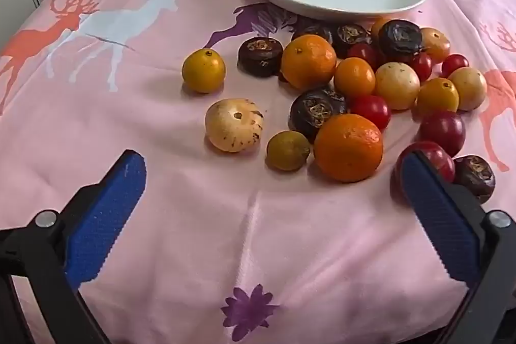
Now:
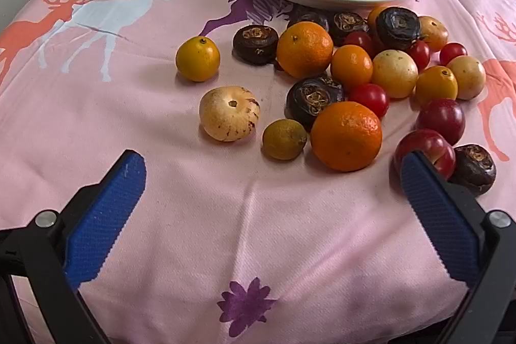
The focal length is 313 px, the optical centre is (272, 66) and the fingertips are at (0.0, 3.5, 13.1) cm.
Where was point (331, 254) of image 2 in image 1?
[331, 262]
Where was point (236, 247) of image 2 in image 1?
[240, 254]
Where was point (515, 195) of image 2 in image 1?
[514, 204]
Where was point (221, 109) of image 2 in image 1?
[226, 120]
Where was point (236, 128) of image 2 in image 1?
[241, 139]
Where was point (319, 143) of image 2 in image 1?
[321, 155]
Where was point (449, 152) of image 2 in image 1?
[449, 164]
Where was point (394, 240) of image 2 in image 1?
[392, 249]
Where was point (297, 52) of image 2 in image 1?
[301, 65]
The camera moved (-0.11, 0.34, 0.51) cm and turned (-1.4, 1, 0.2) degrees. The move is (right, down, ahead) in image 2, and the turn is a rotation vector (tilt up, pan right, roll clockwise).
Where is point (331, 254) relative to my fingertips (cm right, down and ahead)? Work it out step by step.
In image 1: (331, 262)
Lens distortion: too large to triangulate
Depth ≈ 14.3 cm
Right of the camera ≈ 3.2 cm
Down from the camera ≈ 10.0 cm
Offset = (right, down, depth) - fingertips = (3.2, 10.0, 14.3) - (0.0, 3.5, 13.1) = (3.2, 6.5, 1.2) cm
Is that point where the fingertips would close? no
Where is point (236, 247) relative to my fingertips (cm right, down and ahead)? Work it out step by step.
In image 1: (240, 254)
Lens distortion: too large to triangulate
Depth ≈ 14.5 cm
Right of the camera ≈ -1.9 cm
Down from the camera ≈ 9.5 cm
Offset = (right, down, depth) - fingertips = (-1.9, 9.5, 14.5) - (0.0, 3.5, 13.1) = (-1.9, 6.0, 1.4) cm
Is that point where the fingertips would close? no
